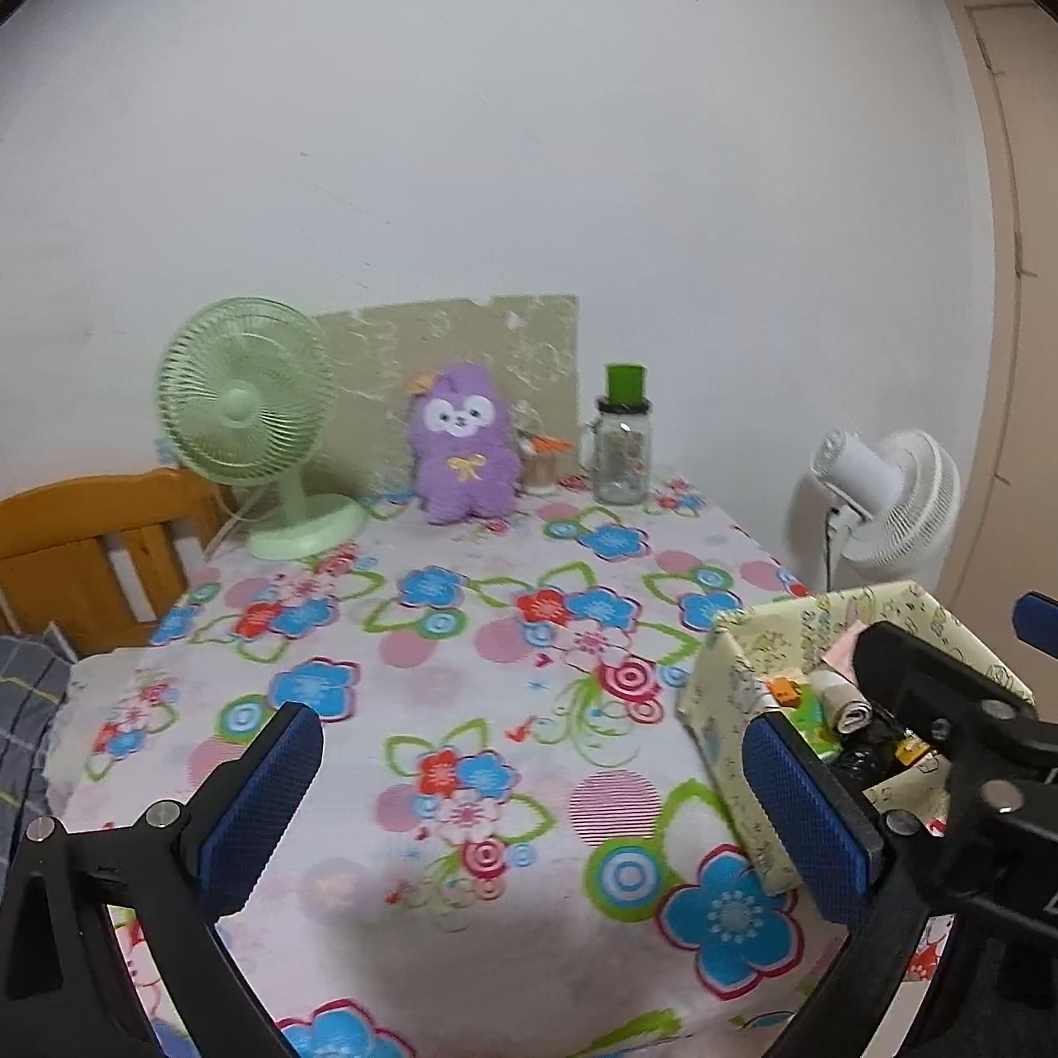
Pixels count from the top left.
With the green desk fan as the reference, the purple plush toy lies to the right in the picture.
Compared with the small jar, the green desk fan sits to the left in the photo.
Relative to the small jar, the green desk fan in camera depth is closer.
